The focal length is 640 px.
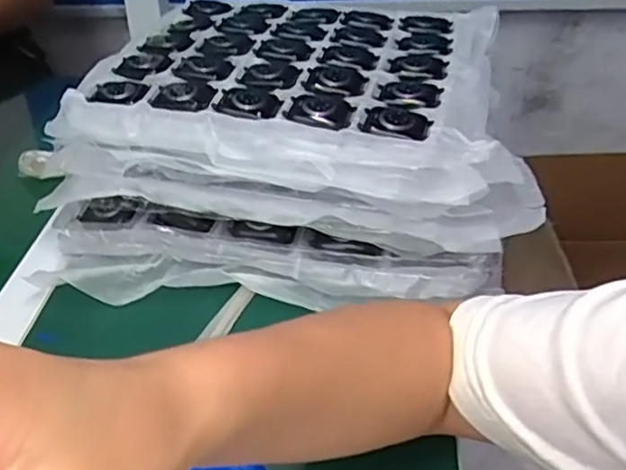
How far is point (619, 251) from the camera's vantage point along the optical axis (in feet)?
3.487

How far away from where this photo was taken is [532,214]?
0.437 meters

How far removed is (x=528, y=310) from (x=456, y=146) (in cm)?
14.3

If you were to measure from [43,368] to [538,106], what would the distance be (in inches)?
43.22

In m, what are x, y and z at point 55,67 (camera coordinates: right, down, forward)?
(-0.494, -0.322, 1.190)

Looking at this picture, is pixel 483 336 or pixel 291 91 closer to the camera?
pixel 483 336

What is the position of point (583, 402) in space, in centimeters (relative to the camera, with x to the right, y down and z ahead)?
(10.7, 6.7, 26.8)

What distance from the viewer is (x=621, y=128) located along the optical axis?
1.171m

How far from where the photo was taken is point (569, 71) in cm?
104.5

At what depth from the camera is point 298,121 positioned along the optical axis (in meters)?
0.441

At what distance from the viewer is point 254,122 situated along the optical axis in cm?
44.2

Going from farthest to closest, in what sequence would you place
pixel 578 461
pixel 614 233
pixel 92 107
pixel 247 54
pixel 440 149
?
pixel 614 233, pixel 247 54, pixel 92 107, pixel 440 149, pixel 578 461

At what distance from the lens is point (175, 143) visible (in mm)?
445

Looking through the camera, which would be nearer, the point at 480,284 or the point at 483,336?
the point at 483,336

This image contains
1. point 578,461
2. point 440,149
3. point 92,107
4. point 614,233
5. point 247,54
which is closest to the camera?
point 578,461

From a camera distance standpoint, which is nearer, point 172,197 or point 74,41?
point 172,197

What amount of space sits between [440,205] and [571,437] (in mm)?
182

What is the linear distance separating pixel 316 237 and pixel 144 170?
0.439ft

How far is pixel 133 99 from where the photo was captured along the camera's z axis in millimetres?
472

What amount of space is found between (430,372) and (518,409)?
0.040 meters

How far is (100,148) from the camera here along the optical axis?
0.460m

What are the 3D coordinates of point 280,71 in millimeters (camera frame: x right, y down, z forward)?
(-26, -124, 488)

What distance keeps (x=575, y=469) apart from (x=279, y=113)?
0.919 ft
